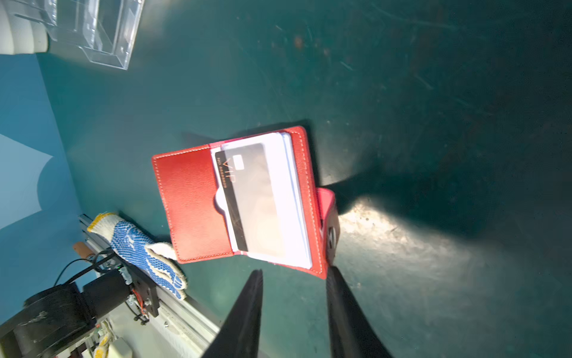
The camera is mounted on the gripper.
[INFO] lateral move to align with the card holder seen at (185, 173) (millimetres): 93 left
[INFO] gripper approach offset of the card holder (millimetres): 94
